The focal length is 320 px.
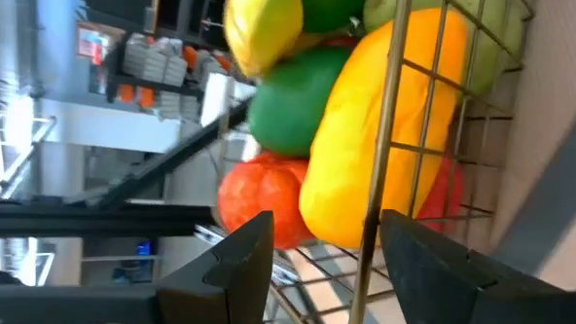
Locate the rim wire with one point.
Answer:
(378, 177)

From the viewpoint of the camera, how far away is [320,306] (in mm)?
339

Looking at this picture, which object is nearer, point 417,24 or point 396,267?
point 396,267

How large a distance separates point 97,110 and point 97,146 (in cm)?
57.1

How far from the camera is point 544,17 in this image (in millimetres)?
172

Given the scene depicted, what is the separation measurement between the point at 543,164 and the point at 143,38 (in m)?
2.60

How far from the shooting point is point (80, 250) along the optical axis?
4.83 metres

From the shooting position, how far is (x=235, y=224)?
215 mm

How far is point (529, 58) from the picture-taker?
0.18 meters

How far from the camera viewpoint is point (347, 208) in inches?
5.86

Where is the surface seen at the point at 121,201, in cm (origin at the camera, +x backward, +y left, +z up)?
(-38.1, 20.1, -4.8)

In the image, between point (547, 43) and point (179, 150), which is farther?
point (179, 150)

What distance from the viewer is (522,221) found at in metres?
0.17

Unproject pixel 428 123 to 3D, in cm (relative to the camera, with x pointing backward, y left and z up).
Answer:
(-13.7, -6.2, 1.7)

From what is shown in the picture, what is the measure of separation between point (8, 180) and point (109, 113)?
1.46 meters

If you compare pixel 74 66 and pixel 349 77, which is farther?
pixel 74 66

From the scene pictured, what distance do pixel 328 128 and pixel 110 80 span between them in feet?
7.49

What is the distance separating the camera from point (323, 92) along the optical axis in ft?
0.57
